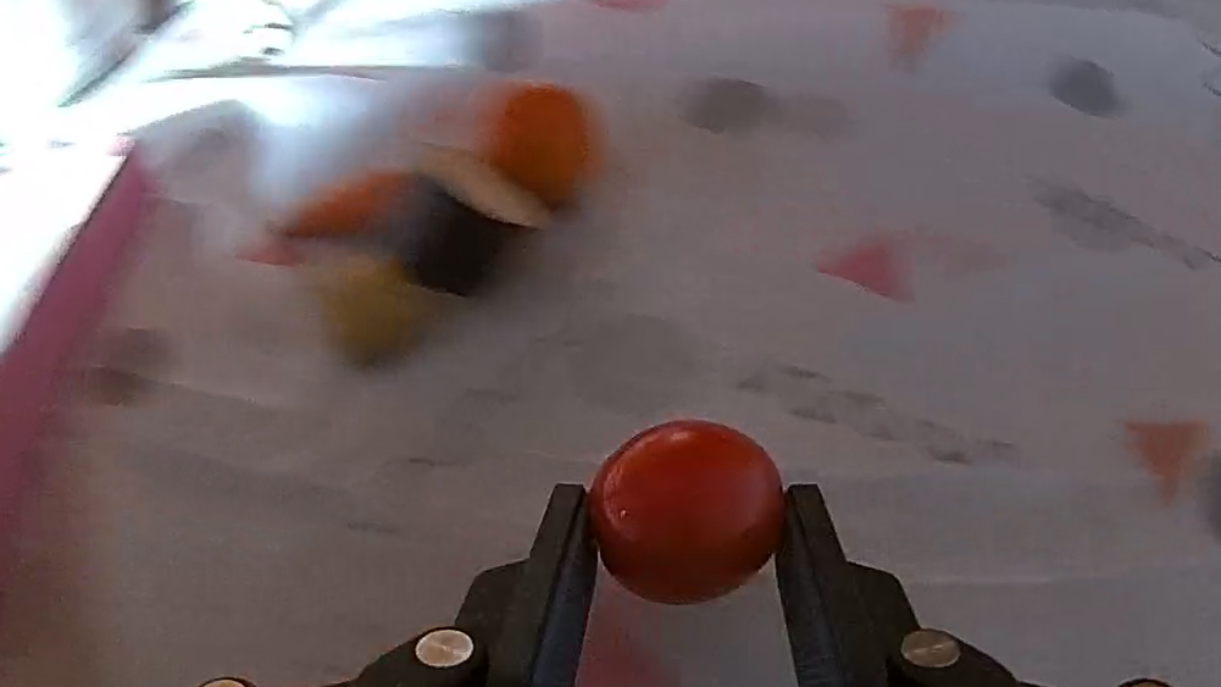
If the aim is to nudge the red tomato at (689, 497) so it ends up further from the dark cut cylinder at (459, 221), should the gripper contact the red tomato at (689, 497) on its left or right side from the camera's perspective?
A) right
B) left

B) left

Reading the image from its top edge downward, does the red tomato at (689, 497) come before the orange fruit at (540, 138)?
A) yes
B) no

B) no

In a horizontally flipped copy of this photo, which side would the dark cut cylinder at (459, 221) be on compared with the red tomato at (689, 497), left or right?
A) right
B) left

A) right

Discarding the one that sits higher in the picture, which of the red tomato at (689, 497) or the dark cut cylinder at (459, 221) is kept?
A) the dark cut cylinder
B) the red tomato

B) the red tomato

